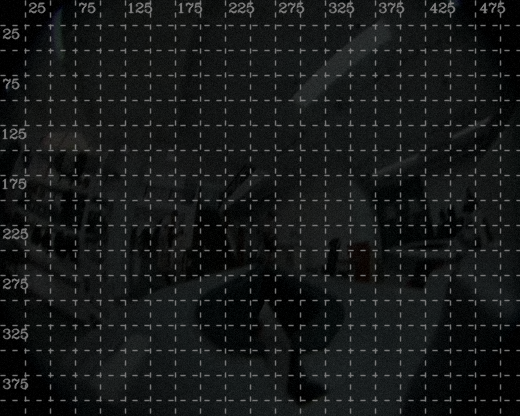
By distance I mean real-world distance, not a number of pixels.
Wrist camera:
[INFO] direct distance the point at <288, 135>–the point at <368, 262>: 2.77 meters
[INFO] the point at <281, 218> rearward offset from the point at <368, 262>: 2.45 meters
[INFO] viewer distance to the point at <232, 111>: 1.53 meters
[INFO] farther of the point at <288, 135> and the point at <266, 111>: The point at <288, 135>
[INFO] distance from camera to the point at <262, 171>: 3.03 meters
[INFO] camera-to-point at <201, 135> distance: 1.85 meters
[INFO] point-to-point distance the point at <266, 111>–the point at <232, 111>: 0.51 meters
